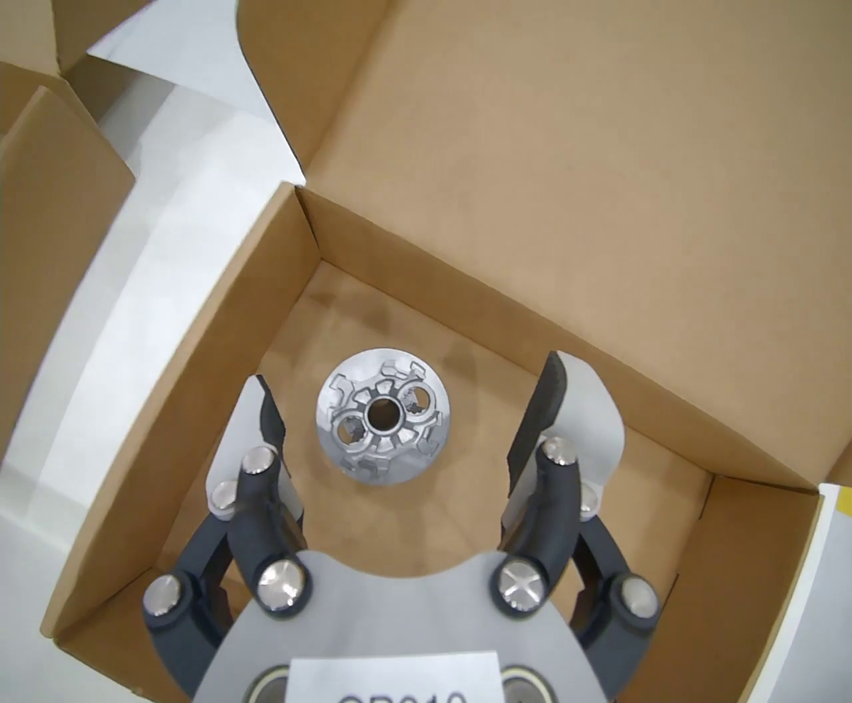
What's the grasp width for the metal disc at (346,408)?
5.7 cm.
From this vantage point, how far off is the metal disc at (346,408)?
13.3 cm.
